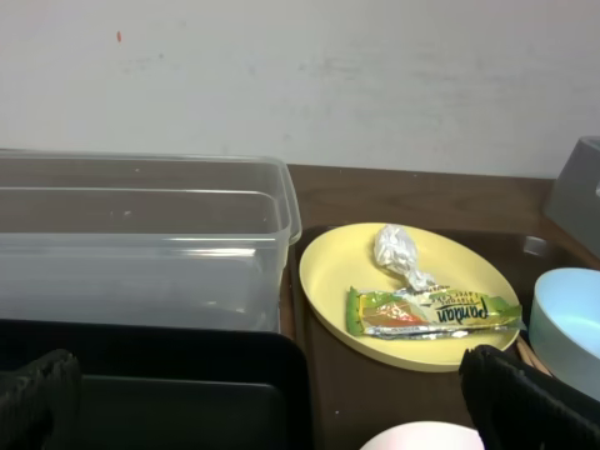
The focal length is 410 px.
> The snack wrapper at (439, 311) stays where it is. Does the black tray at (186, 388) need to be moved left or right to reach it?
Right
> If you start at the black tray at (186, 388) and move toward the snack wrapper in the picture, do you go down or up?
Up
